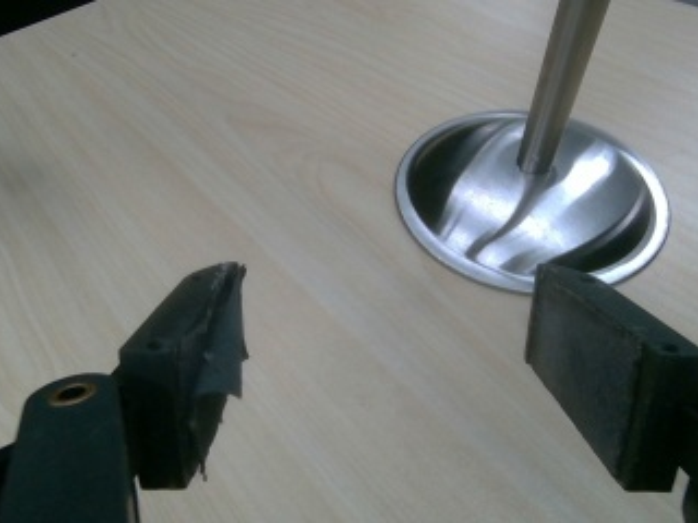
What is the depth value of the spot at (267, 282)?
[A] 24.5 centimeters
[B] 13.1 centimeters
[A]
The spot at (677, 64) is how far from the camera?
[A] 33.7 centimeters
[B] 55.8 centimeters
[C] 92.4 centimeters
[A]
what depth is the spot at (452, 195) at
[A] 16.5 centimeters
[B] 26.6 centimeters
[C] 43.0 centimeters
[B]
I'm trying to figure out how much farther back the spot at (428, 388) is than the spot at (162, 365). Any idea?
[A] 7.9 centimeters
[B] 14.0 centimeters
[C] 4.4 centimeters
[B]
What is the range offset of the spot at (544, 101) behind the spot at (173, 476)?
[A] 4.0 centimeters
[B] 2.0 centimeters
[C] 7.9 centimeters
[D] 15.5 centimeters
[D]
